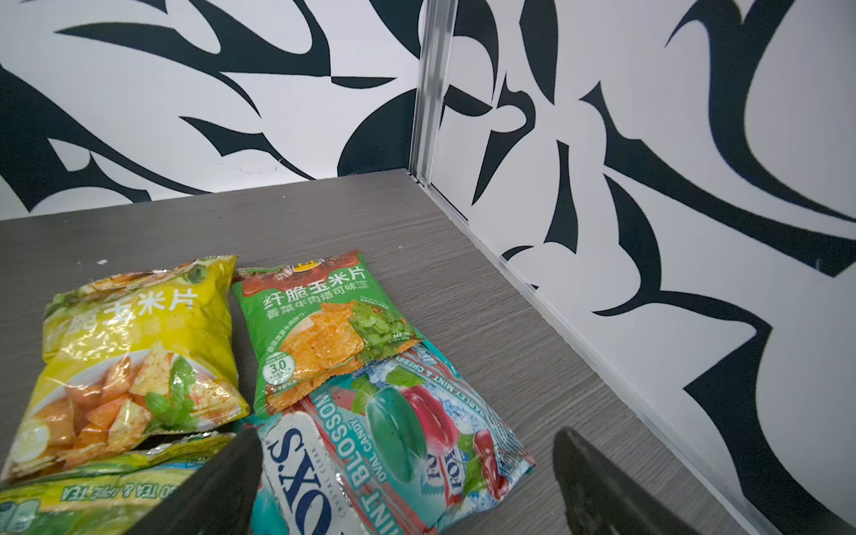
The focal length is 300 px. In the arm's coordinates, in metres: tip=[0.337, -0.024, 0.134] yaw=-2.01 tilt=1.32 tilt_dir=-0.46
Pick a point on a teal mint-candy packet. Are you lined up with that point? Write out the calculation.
Teal mint-candy packet: pixel (402, 430)
Where the gripper would land if lowered straight down: (398, 523)
Gap right in the picture ≈ 0.002 m
Gap up in the picture ≈ 0.042 m
Picture right, in the arm's axes = (cos(yaw), sin(yaw)) = (cos(-2.01), sin(-2.01)) = (-0.425, -0.905)
Picture up, in the arm's axes = (-sin(yaw), cos(yaw)) = (0.905, -0.425)
Move = gap right × picture right + gap up × picture up = 0.002 × (-0.425, -0.905) + 0.042 × (0.905, -0.425) = (0.037, -0.020) m
Target = tip + move = (0.337, -0.024) + (0.037, -0.020) = (0.374, -0.044) m
Distance to move = √(0.037² + (-0.020)²) = 0.042 m
Lined up (within 0.02 m)? 0.042 ≥ 0.02, so no
